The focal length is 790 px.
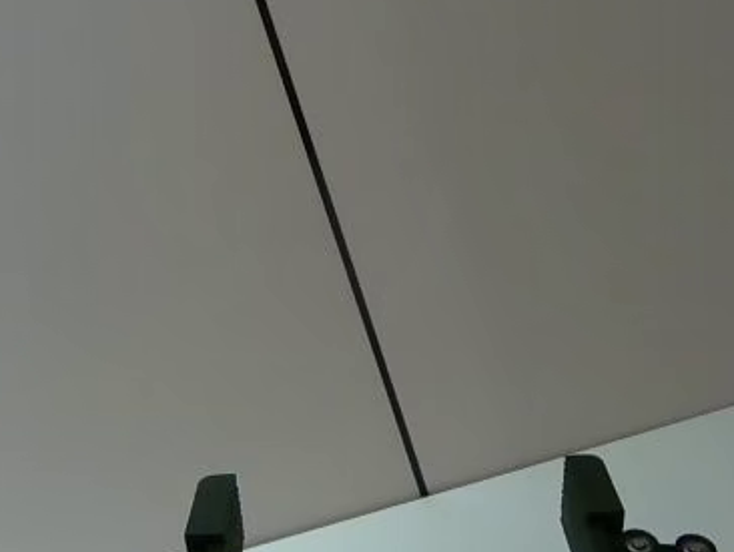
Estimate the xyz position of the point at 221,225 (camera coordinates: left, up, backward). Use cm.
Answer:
(6.5, 2.3, -35.6)

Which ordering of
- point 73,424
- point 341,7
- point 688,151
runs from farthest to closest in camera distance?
point 73,424 → point 688,151 → point 341,7

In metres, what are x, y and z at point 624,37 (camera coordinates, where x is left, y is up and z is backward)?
(-0.109, 0.101, -0.328)

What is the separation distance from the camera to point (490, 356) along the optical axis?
1.295 feet

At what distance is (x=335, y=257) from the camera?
0.366m

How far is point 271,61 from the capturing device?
1.067ft

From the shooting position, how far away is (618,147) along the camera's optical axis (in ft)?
1.147

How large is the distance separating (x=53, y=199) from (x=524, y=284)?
21.8cm

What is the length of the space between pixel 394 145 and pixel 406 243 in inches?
1.87

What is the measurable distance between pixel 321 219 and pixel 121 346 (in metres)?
0.116

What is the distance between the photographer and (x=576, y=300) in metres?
0.383

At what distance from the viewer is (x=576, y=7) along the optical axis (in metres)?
0.321

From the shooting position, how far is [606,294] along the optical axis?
383 mm

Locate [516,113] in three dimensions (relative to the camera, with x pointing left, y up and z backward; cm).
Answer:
(-6.5, 7.1, -34.0)

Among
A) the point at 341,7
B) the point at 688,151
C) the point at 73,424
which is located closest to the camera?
the point at 341,7

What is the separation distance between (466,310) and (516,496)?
10.9 centimetres

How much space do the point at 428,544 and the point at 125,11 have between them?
0.289m

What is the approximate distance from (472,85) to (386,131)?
0.042 m

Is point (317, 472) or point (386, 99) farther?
point (317, 472)

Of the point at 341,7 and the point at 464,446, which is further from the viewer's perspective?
the point at 464,446

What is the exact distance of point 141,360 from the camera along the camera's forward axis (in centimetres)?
38.5

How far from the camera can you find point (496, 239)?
0.367 meters

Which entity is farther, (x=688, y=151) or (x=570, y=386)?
(x=570, y=386)
